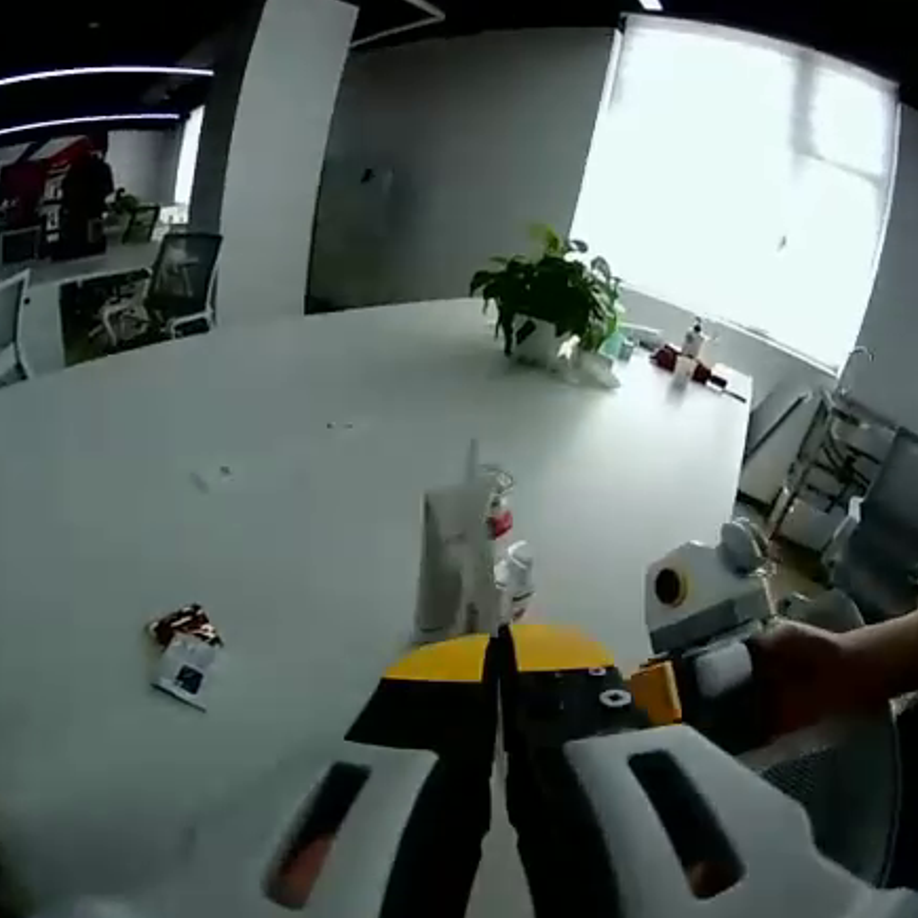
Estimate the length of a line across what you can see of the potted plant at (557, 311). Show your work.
Physical size ≈ 31.5 cm
Edges: (514, 257), (590, 351)
Apparent size = √((590 − 514)² + (351 − 257)²) = 121 px
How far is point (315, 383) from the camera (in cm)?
81.8
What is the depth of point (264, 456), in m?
0.578
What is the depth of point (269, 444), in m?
0.609
